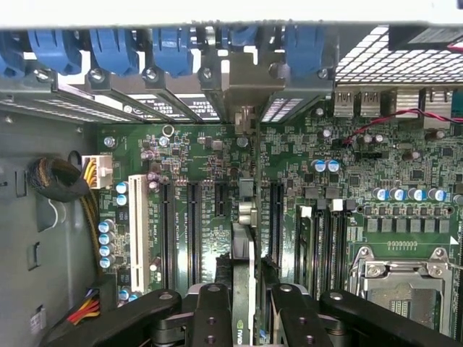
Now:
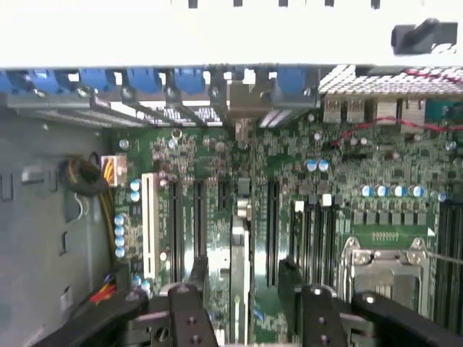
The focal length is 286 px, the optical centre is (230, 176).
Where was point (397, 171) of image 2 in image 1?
[416, 173]
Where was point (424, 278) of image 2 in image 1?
[446, 292]
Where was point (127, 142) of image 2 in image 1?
[113, 139]
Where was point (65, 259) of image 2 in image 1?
[37, 274]
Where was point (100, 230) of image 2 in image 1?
[82, 238]
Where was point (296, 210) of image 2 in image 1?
[303, 215]
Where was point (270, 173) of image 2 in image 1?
[273, 174]
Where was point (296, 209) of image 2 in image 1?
[302, 215]
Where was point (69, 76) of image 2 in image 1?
[24, 54]
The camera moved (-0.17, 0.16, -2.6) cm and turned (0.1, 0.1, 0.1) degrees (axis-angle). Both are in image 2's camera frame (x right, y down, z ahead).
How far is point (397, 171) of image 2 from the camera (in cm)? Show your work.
Same point in image 1: (416, 173)
Lens distortion: small
With the camera's turn undone = (416, 173) rotated by (-0.1, -0.1, -0.1) degrees = (415, 173)
Disparity in x = 415 - 397 = 18 px
Pixels from centre = 415 - 230 = 185 px
Depth = (focal length * move right - pixels from centre * move ahead) / disparity = (286 * (-0.17) - 185 * (-2.6)) / 18 = (-48.62 - (-481)) / 18 = 432.38 / 18 = 24.0 cm
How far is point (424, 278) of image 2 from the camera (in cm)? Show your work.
Same point in image 1: (446, 292)
Lens distortion: small
With the camera's turn undone = (446, 292) rotated by (-0.1, -0.1, -0.1) degrees = (446, 292)
Disparity in x = 446 - 424 = 22 px
Pixels from centre = 446 - 230 = 216 px
Depth = (focal length * move right - pixels from centre * move ahead) / disparity = (286 * (-0.17) - 216 * (-2.6)) / 22 = (-48.62 - (-561.6)) / 22 = 512.98 / 22 = 23.3 cm
